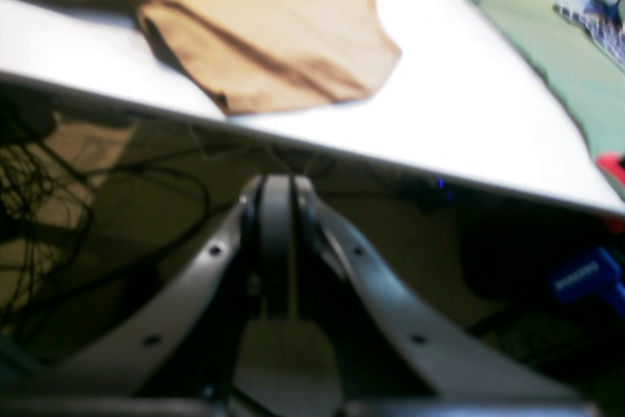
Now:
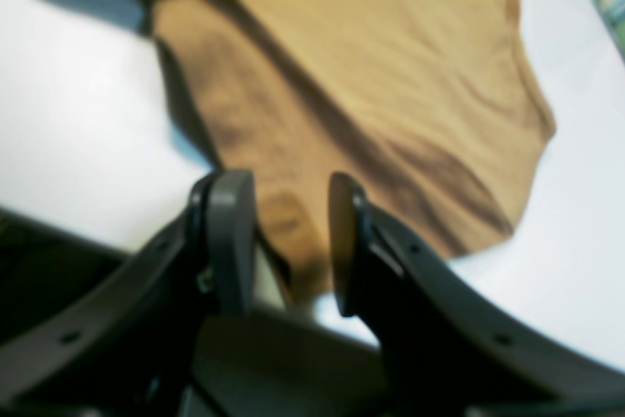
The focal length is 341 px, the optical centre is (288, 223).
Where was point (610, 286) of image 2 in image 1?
[453, 135]
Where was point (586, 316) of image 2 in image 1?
[434, 149]
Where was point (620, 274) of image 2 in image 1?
[462, 130]
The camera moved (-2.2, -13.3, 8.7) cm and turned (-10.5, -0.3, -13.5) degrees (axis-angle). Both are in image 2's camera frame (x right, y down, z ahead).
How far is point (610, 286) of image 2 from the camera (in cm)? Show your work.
Match in image 1: (453, 135)
Lens distortion: small
With the camera's turn undone = (453, 135) rotated by (10.5, 0.3, 13.5) degrees = (489, 110)
Disparity in y = 110 - 286 = -176 px
Pixels from centre = 110 - 223 = -113 px
Depth = (focal length · move down - pixels from centre · move ahead) / disparity = (341 · (-13.3) - (-113) · 8.7) / (-176) = (-4535.3 - (-983.1)) / (-176) = -3552.2 / (-176) = 20.2 cm
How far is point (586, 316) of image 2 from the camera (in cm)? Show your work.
Match in image 1: (434, 149)
Lens distortion: small
With the camera's turn undone = (434, 149) rotated by (10.5, 0.3, 13.5) degrees = (465, 120)
Disparity in y = 120 - 316 = -196 px
Pixels from centre = 120 - 223 = -103 px
Depth = (focal length · move down - pixels from centre · move ahead) / disparity = (341 · (-13.3) - (-103) · 8.7) / (-196) = (-4535.3 - (-896.1)) / (-196) = -3639.2 / (-196) = 18.6 cm
